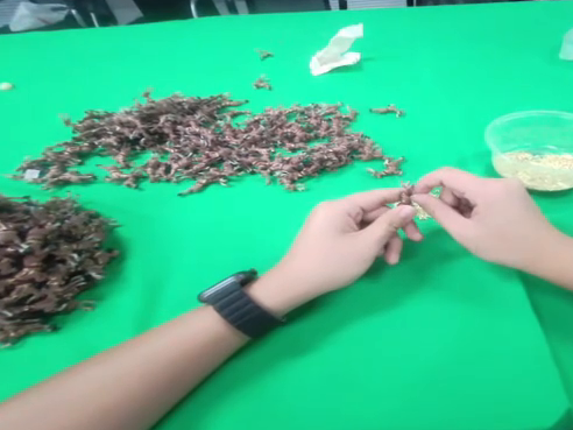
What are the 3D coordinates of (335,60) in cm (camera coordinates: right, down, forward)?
(8.7, -39.1, 67.7)

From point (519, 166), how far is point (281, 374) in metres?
0.350

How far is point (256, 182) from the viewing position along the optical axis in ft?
1.544

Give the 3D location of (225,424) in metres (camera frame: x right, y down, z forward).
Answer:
(-0.034, 0.180, 0.284)

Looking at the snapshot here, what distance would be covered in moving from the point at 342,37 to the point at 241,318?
648 mm

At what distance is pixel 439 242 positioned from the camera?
0.322 meters

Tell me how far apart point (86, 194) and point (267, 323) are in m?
0.344

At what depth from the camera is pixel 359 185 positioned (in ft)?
1.381

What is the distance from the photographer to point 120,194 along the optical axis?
1.681ft

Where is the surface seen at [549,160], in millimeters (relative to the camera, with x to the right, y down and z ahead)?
(302, -83, 360)

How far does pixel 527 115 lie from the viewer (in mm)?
334

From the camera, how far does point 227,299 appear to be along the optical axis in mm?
284

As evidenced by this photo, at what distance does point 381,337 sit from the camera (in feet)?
0.929

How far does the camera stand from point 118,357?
0.282m

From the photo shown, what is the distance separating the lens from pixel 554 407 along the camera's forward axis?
0.215m

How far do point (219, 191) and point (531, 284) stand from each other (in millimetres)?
359
